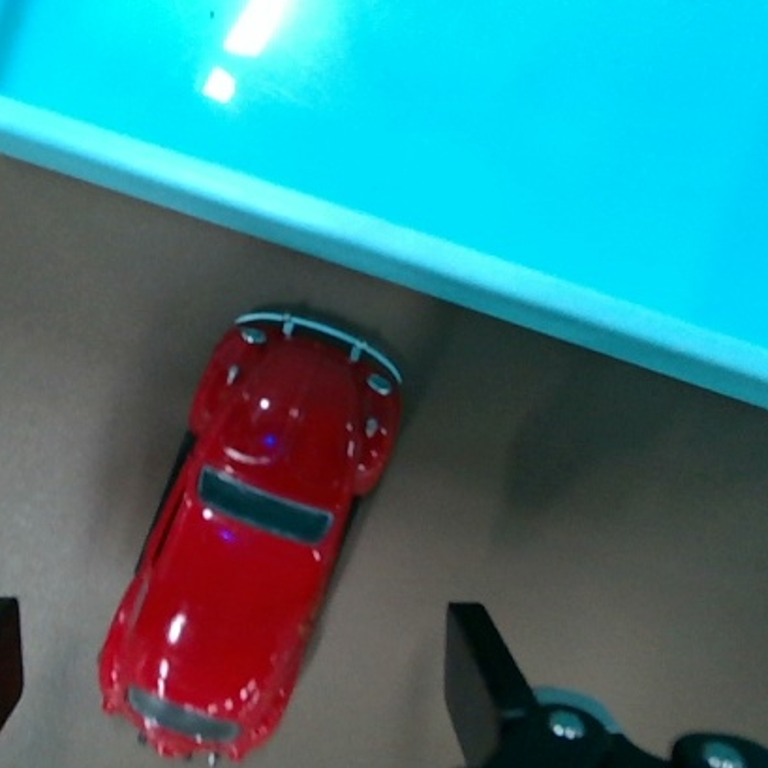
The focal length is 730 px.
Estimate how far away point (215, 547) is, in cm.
15.7
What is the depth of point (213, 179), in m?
0.09
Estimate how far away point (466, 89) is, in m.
0.18
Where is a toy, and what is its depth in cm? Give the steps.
Position in the image: (256, 586)
Edge pixels: (171, 756), (329, 324)
Apparent size = √((329 - 171)² + (756 - 324)²) = 460 px
True size ≈ 10.8 cm
Distance = focal length × true size / apparent size = 730 × 10.8 / 460 = 17.1 cm
